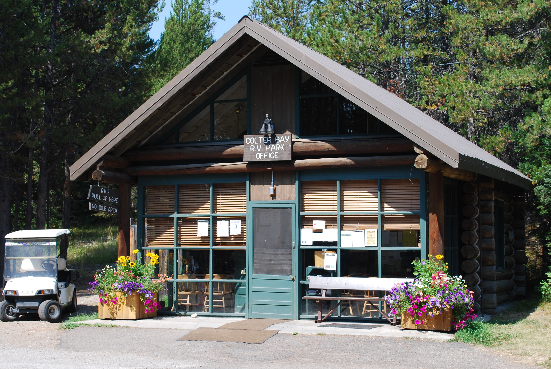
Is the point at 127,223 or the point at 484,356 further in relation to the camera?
the point at 127,223

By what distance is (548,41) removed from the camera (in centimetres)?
1905

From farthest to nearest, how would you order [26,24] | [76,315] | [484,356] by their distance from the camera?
[26,24]
[76,315]
[484,356]

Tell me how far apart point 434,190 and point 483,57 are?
12.6 meters

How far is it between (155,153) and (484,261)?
24.6 ft

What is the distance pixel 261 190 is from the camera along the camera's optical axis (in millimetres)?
11953

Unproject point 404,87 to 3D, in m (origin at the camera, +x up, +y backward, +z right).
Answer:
(3.94, -24.55, 5.27)

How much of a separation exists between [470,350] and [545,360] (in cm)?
103

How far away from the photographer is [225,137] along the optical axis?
12.3 m

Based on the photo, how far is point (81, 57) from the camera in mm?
20556

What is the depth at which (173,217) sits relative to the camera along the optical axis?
1253 cm

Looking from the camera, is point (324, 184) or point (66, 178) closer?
point (324, 184)

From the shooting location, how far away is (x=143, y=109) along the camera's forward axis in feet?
37.8

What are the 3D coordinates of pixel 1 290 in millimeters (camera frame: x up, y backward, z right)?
(-3584, -20330, -9267)

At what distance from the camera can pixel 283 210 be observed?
1174cm

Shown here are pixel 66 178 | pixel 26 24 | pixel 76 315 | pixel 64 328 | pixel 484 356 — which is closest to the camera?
pixel 484 356

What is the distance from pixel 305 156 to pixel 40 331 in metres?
5.99

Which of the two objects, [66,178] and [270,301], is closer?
[270,301]

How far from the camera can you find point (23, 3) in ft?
59.6

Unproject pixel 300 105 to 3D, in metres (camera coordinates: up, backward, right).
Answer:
(1.56, -11.88, 0.49)

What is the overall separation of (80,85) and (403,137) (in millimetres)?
14098

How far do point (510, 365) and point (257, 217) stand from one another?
5542mm

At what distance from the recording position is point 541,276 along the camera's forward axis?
17525 millimetres
